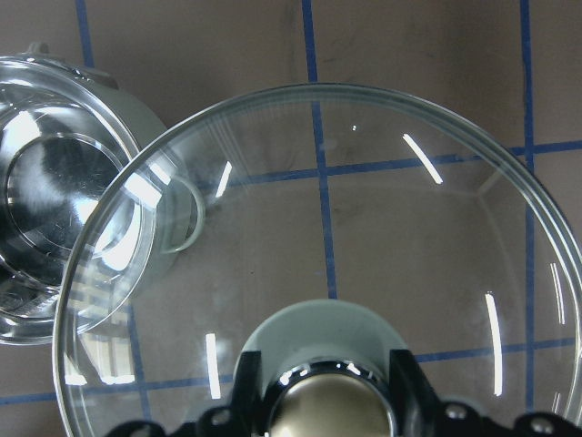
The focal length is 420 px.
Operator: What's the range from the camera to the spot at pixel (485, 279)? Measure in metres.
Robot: 0.484 m
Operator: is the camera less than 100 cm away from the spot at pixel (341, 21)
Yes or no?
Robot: yes
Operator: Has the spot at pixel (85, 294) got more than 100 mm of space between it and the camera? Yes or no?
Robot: yes
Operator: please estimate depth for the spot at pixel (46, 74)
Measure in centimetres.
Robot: 33.0 cm
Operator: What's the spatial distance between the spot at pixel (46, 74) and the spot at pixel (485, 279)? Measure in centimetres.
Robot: 47.9 cm
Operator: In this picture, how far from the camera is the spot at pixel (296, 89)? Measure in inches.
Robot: 8.0 in
